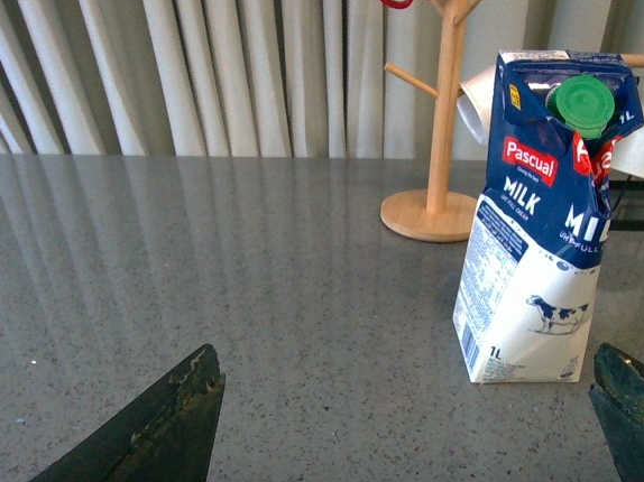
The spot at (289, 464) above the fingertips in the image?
no
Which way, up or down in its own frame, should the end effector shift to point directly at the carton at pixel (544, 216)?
down
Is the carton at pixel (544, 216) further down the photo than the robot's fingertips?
no
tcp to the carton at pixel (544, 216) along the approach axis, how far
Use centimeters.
14.1 cm
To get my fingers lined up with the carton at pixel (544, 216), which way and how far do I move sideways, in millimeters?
91 mm right
